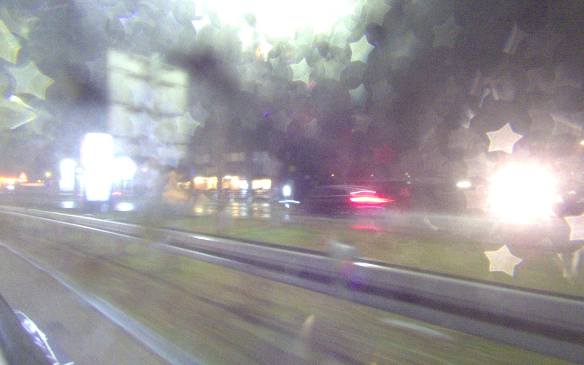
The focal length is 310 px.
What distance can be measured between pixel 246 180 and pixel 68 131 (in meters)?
19.9

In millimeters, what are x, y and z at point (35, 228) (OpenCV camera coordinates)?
(-8595, 1508, 10444)

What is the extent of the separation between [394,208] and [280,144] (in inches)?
1006

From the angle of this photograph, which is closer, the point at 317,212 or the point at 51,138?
the point at 317,212

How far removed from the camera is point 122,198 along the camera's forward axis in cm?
2626

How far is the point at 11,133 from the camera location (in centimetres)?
3800

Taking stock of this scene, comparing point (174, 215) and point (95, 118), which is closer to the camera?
point (174, 215)

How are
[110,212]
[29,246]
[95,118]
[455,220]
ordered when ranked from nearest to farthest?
[29,246] < [455,220] < [110,212] < [95,118]

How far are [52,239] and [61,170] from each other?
61085mm

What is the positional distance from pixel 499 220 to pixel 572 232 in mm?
2986

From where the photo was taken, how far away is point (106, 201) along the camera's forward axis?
16.2 metres

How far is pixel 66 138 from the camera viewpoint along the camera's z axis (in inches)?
1352

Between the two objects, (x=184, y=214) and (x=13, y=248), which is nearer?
(x=13, y=248)

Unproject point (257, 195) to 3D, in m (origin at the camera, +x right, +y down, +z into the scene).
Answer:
(-3.70, 1.38, 34.17)

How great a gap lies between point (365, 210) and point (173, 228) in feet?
24.5

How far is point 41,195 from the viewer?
119 feet

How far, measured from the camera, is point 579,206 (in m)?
22.4

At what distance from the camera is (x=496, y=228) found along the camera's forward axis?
1032cm

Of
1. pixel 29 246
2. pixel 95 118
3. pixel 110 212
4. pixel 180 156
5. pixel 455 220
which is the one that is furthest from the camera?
pixel 95 118

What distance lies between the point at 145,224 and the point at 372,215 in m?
8.54

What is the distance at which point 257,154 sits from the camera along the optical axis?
3803cm

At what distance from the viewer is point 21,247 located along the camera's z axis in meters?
7.30

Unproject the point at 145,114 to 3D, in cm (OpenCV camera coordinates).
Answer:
(-468, -213, 998)
